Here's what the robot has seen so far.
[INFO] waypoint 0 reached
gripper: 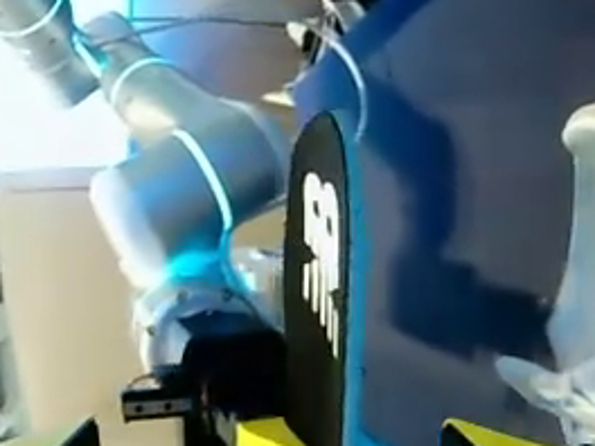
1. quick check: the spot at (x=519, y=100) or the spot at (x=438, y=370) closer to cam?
The spot at (x=519, y=100).
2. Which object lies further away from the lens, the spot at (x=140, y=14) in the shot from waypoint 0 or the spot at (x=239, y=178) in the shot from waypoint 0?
The spot at (x=140, y=14) in the shot from waypoint 0.
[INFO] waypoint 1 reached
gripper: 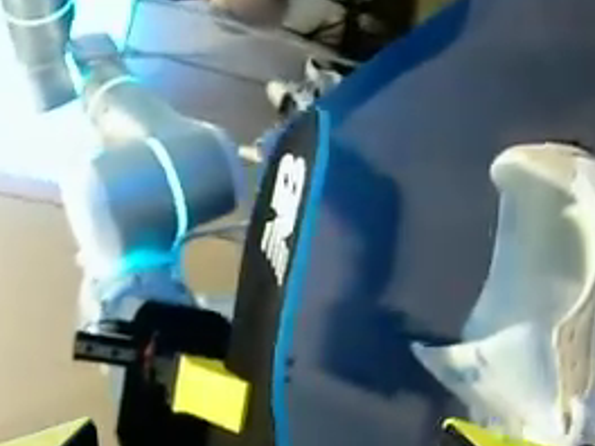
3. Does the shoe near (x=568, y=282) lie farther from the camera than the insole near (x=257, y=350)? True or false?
True.
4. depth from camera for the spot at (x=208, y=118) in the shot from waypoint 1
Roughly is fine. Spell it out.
Two hundred eighteen centimetres.
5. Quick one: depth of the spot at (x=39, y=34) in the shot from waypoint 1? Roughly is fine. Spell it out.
Fifty-one centimetres.
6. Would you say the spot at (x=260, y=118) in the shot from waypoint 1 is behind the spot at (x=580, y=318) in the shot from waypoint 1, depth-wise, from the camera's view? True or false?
True.
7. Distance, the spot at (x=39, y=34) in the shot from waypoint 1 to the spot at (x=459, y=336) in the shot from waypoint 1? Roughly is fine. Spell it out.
Sixty centimetres.
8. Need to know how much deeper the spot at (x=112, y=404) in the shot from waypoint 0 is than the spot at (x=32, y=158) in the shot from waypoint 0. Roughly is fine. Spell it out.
Fifty-eight centimetres.
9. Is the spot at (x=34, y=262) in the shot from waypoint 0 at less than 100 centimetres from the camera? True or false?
False.
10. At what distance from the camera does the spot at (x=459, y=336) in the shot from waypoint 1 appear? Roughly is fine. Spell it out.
Forty-two centimetres.
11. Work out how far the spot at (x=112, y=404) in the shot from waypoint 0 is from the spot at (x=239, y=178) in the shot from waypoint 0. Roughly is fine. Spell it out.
Two hundred forty-four centimetres.
